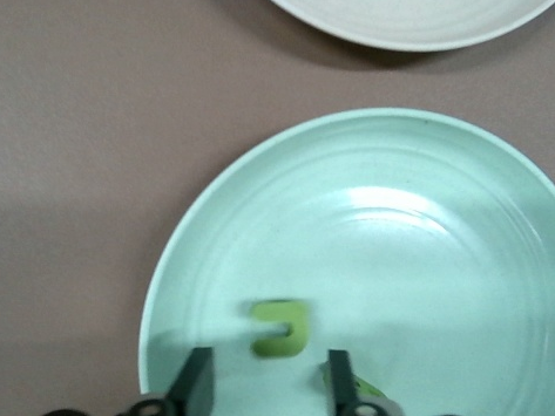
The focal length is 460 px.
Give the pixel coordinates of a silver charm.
no silver charm in view
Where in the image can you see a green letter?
(297, 328)
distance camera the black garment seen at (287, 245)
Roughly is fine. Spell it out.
no black garment in this image
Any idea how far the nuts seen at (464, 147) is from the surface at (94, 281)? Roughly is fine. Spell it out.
no nuts visible
